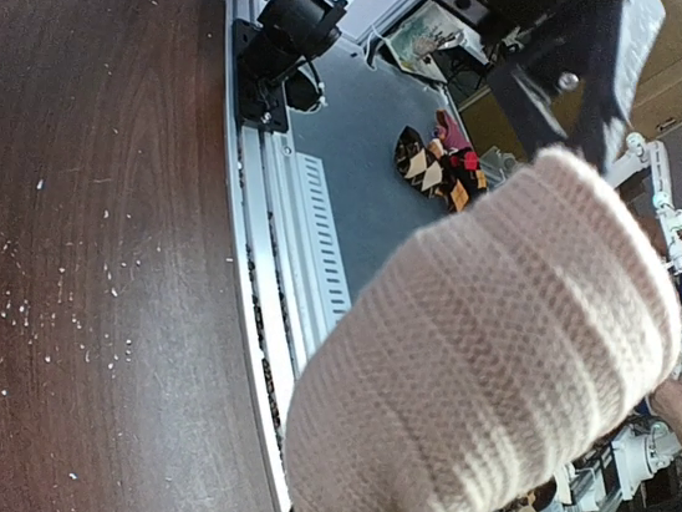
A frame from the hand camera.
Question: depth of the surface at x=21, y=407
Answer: 0.217 m

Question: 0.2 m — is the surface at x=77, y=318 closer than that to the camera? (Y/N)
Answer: N

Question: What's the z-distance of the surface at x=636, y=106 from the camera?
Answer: 1.981 m

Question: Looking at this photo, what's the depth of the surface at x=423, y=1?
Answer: 0.628 m

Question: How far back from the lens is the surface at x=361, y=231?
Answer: 0.510 m

